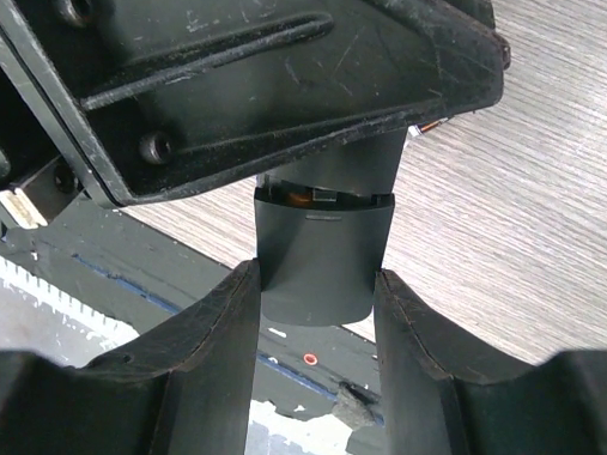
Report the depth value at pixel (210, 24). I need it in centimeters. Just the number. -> 8.9
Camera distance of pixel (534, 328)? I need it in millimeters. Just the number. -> 257
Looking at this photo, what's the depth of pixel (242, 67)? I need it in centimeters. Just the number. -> 9.3
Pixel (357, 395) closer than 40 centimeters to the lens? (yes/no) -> yes
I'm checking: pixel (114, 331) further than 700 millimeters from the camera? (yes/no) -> no
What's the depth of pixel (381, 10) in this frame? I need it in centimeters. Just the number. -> 8.3
